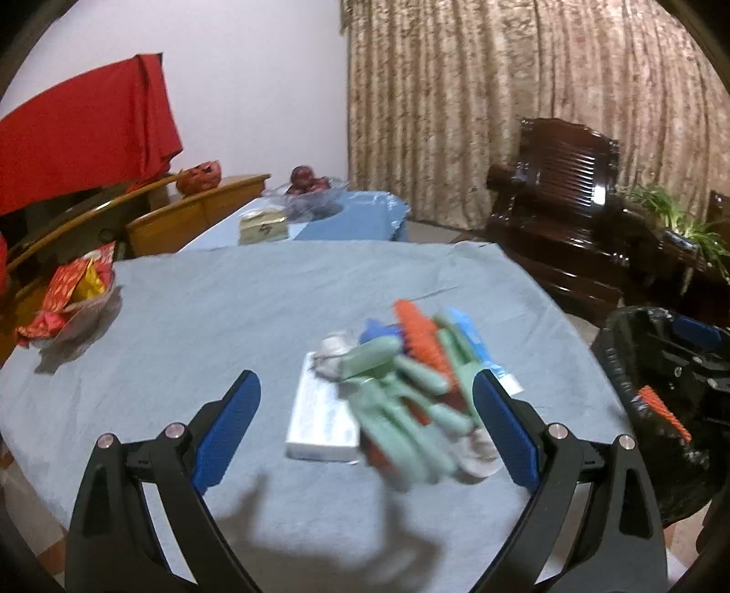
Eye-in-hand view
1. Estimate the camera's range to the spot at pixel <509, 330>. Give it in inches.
Approximately 12.9 in.
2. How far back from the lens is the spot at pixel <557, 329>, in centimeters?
Approximately 29.9 cm.
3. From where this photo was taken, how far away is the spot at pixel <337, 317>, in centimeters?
Approximately 37.4 cm.
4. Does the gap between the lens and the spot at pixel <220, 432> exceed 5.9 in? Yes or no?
No.
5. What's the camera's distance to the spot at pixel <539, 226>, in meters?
Approximately 1.204 m.
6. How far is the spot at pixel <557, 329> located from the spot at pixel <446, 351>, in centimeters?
Approximately 19.0 cm.
